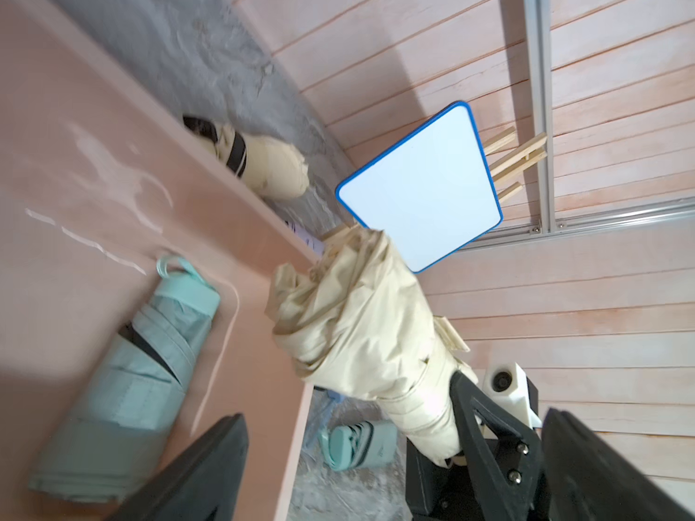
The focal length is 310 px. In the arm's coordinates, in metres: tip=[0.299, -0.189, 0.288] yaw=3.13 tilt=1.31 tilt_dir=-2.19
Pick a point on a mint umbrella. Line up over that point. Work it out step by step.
Mint umbrella: at (147, 363)
Going straight down, the gripper lands at: (9, 415)
Error right in the image: about 0.050 m
Error up in the image: about 0.034 m
Image right, in the arm's axes = (cos(yaw), sin(yaw)) = (cos(3.13), sin(3.13)) = (-1.000, 0.012)
Image up, in the arm's axes = (-sin(yaw), cos(yaw)) = (-0.012, -1.000)
Move = error right * image right + error up * image up = 0.050 * (-1.000, 0.012) + 0.034 * (-0.012, -1.000) = (-0.050, -0.033) m
Goal = tip + move = (0.299, -0.189) + (-0.050, -0.033) = (0.249, -0.222) m
Length of the move = sqrt((-0.050)^2 + (-0.033)^2) = 0.060 m
Lined up before moving (within 0.02 m)? 0.060 >= 0.02, so no
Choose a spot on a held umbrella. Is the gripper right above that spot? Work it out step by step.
Held umbrella: at (366, 328)
Going straight down, the gripper lands at: (9, 415)
Error right in the image: about 0.040 m
Error up in the image: about 0.037 m
Image right, in the arm's axes = (cos(yaw), sin(yaw)) = (cos(3.13), sin(3.13)) = (-1.000, 0.012)
Image up, in the arm's axes = (-sin(yaw), cos(yaw)) = (-0.012, -1.000)
Move = error right * image right + error up * image up = 0.040 * (-1.000, 0.012) + 0.037 * (-0.012, -1.000) = (-0.040, -0.037) m
Goal = tip + move = (0.299, -0.189) + (-0.040, -0.037) = (0.259, -0.226) m
Length of the move = sqrt((-0.040)^2 + (-0.037)^2) = 0.054 m
Lined up (within 0.02 m)? 0.054 >= 0.02, so no
